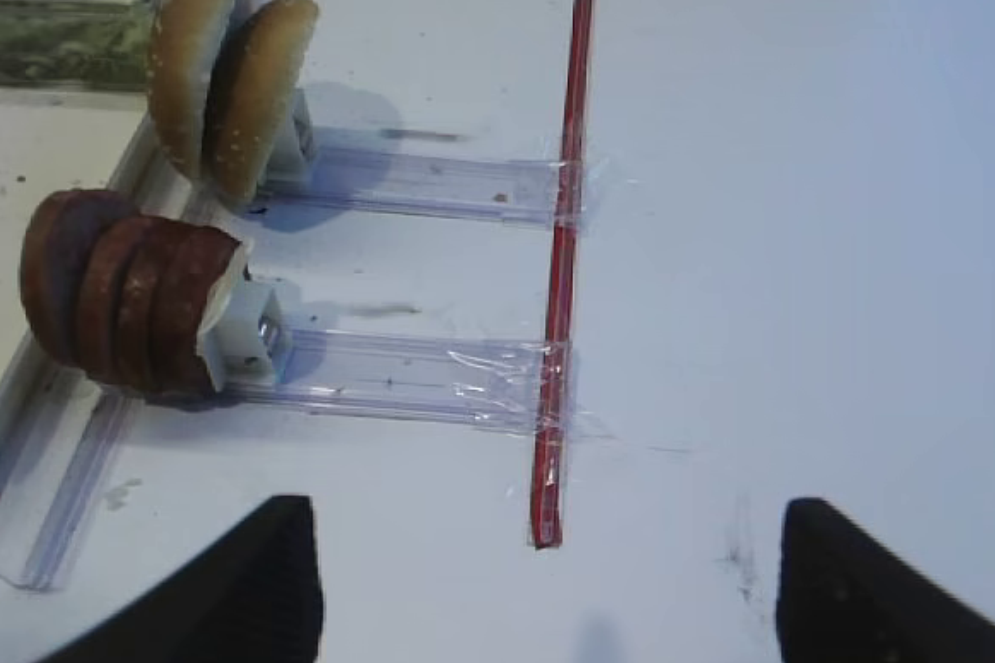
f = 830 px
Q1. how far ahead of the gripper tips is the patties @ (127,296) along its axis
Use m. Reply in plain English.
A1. The approach-axis offset between the TCP and the patties @ (127,296) is 0.17 m.

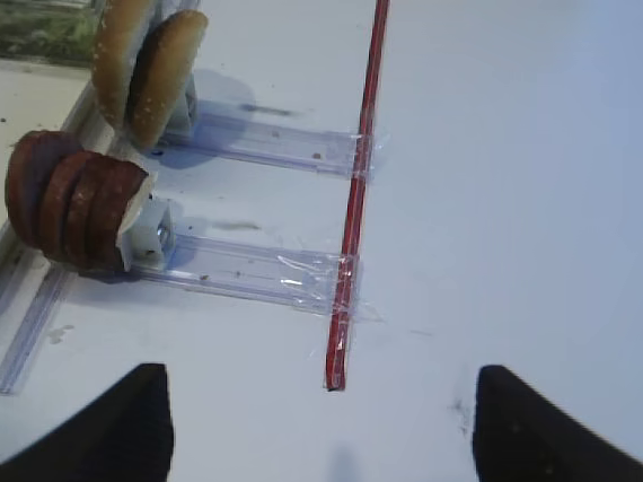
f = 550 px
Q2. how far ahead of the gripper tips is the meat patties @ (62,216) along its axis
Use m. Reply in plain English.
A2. The approach-axis offset between the TCP and the meat patties @ (62,216) is 0.17 m.

